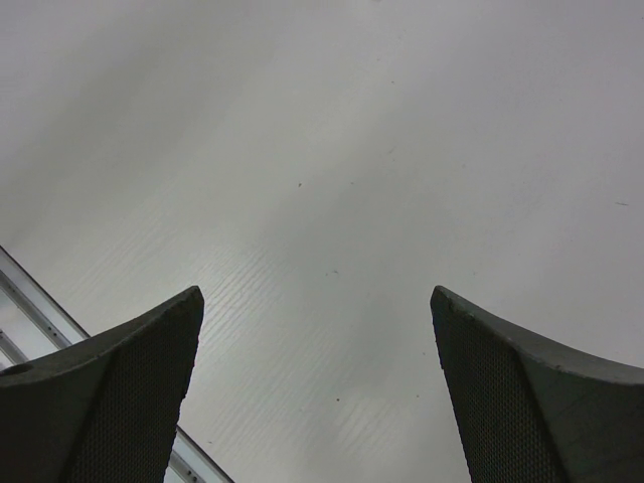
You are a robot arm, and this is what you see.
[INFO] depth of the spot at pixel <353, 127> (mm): 358
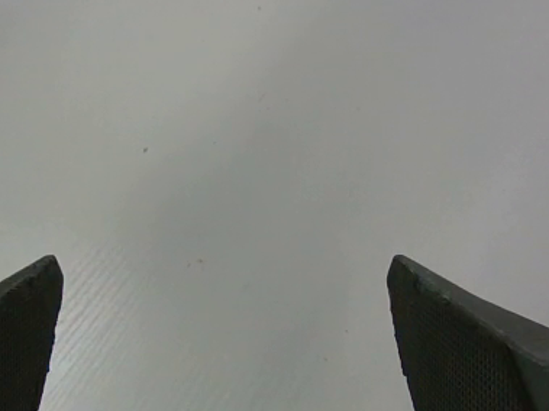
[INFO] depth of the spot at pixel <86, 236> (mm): 343
